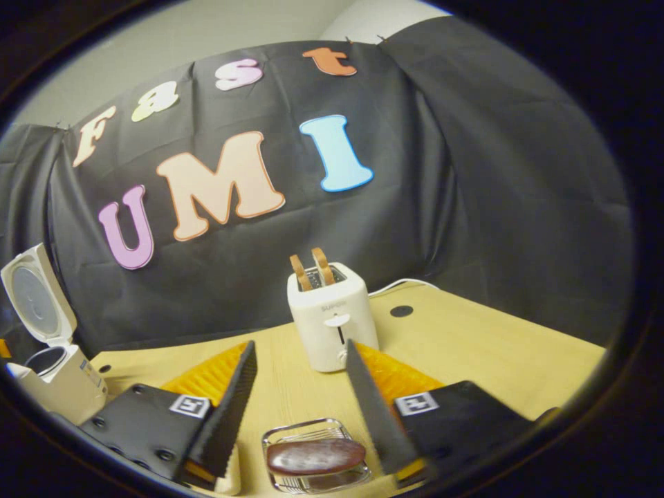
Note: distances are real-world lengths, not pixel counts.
How much distance lies between the point at (456, 250) and the point at (367, 171), point to point? No need to be exact. -> 45 cm.
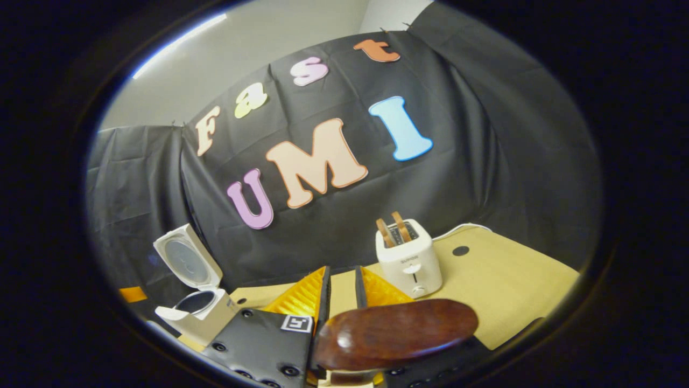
How much distance lies between the toaster at (409, 258) and the point at (467, 117), point to point? No need to be exact. -> 70 cm.
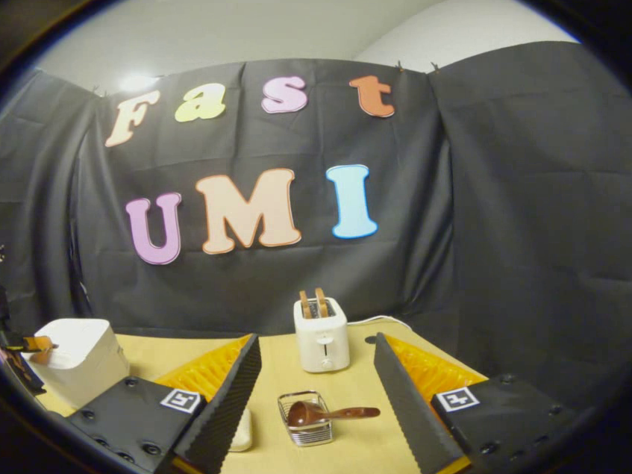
How much distance lies between the white toaster at (321, 334) and the point at (329, 124), point to point? No need to be exact. -> 87 cm.
